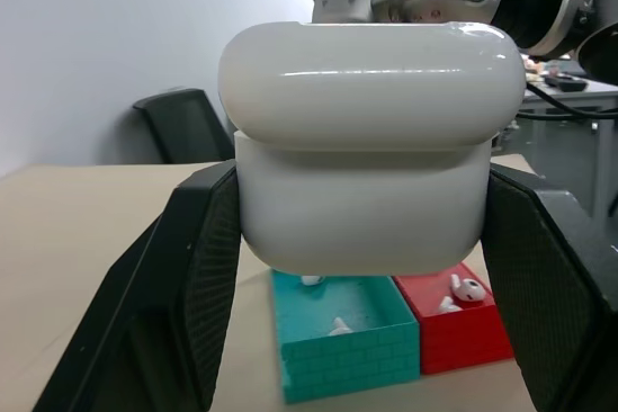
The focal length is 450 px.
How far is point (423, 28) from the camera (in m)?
0.078
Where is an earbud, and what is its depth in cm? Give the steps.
Position in the image: (468, 290)
Opposite edges: (451, 284), (485, 295)
Span in the image = sqrt((485 - 451)^2 + (295 - 284)^2) = 36 px
Real span: about 2.5 cm
Depth = focal length * real span / span in the image = 450 * 2.5 / 36 = 31.2 cm
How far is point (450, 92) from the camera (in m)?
0.074
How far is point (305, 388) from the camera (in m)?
0.251
